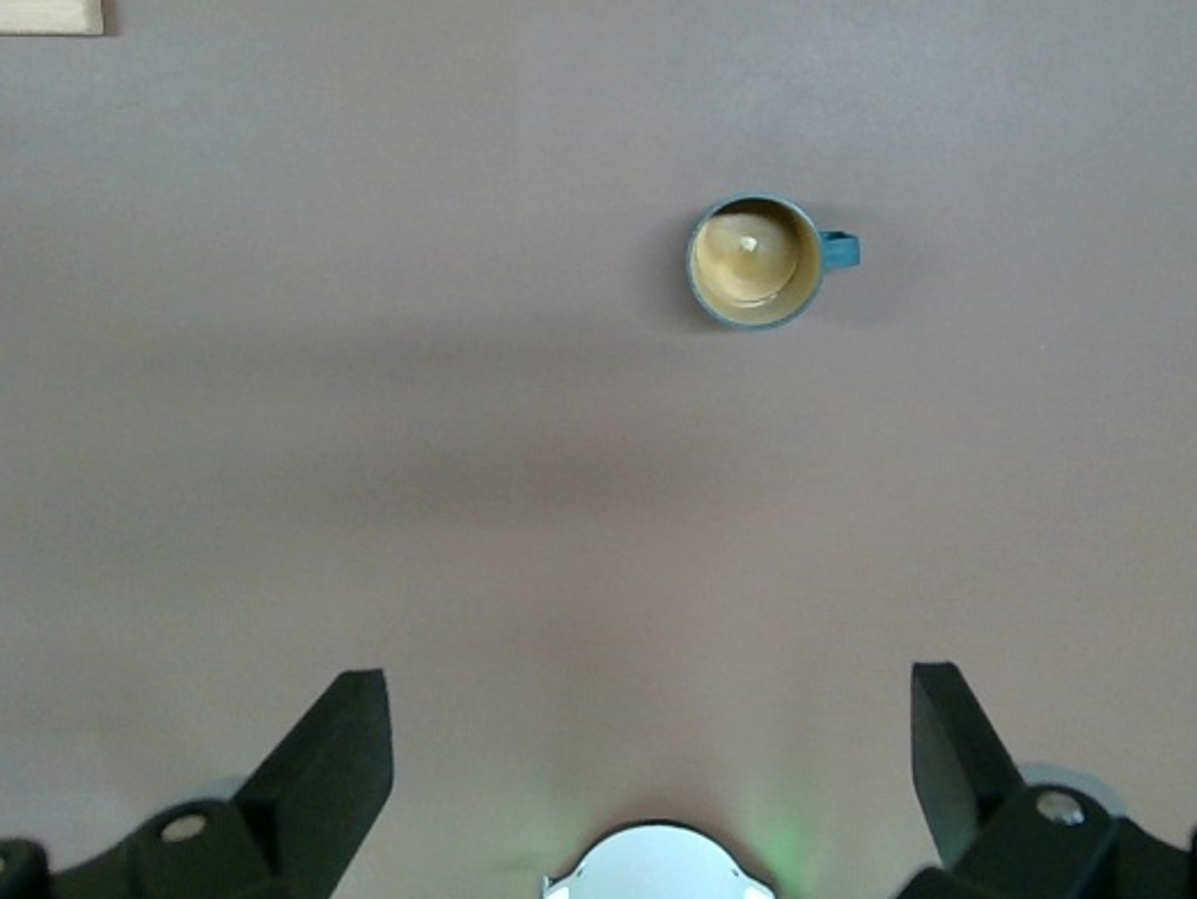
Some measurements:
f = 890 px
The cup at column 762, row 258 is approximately 9.1 cm in width.
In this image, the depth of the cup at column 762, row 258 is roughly 60.8 cm.
